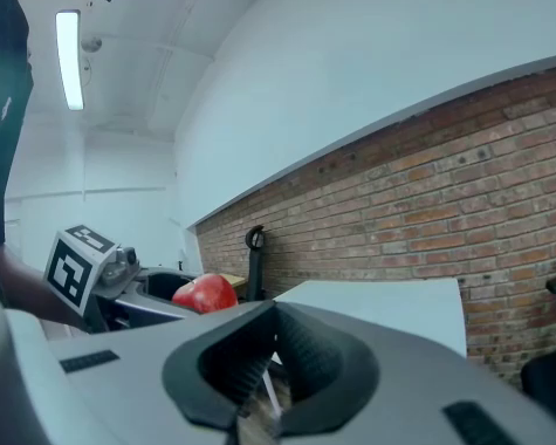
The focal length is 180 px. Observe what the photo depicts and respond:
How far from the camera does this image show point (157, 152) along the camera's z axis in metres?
2.36

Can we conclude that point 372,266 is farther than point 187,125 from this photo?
No

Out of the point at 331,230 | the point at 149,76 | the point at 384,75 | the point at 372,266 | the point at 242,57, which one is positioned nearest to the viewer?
the point at 384,75

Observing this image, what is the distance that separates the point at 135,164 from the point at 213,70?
177.1 centimetres

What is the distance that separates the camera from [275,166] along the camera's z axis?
961 millimetres

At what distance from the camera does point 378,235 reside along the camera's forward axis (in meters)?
0.73

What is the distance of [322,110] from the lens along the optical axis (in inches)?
27.61

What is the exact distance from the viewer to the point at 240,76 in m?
1.11

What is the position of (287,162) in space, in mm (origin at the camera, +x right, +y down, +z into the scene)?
(47, -316, 895)

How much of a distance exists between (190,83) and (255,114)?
4.886 ft

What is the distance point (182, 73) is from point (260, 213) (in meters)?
1.90

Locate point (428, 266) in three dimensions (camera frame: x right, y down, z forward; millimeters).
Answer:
(611, 185, 573)

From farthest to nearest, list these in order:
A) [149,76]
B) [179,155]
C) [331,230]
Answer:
[179,155] → [149,76] → [331,230]

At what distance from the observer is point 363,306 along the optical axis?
0.59m

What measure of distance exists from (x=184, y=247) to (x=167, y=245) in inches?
9.10

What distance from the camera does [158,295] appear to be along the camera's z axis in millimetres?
214

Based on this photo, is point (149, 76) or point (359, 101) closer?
point (359, 101)

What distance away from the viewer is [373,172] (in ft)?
2.34

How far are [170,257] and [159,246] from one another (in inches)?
8.09

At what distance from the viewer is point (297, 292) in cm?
90.8

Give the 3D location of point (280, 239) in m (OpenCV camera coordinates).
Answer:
(0.015, 0.115, 1.188)

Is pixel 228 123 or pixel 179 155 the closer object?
pixel 228 123

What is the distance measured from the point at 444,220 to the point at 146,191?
308.1 cm
